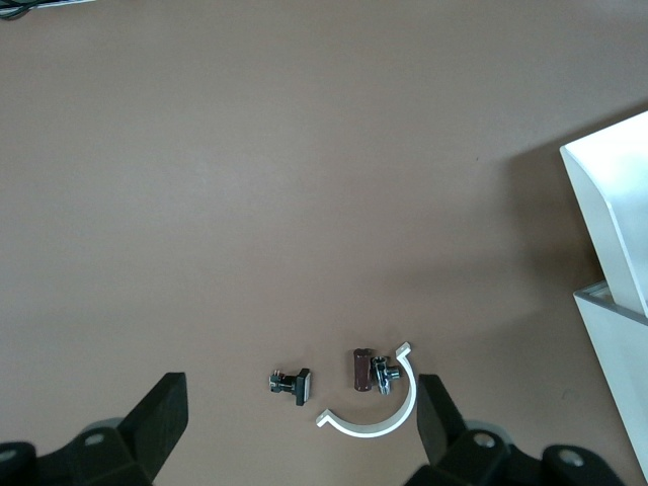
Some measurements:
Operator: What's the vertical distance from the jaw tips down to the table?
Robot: About 460 mm
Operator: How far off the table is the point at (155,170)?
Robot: About 0 mm
